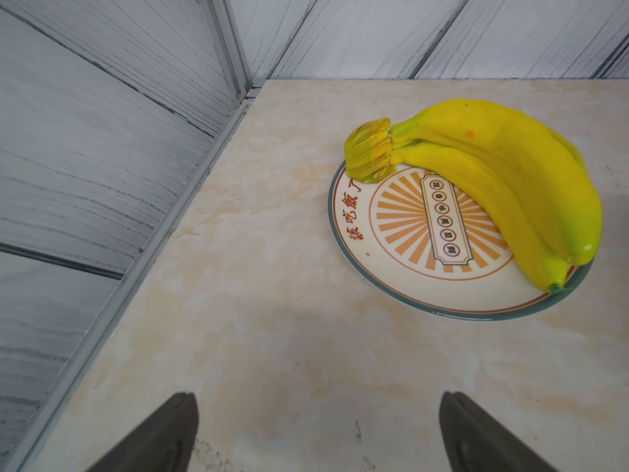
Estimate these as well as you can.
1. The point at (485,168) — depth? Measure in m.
0.216 meters
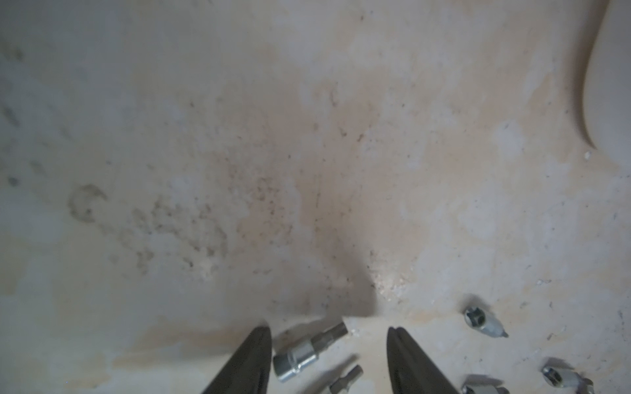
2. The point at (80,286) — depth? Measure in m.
0.074 meters
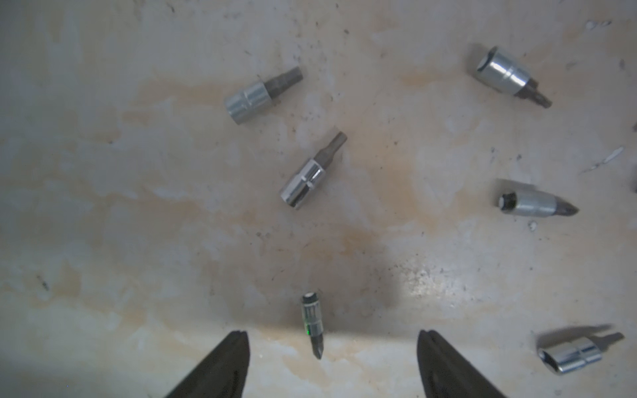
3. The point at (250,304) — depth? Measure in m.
0.113 meters
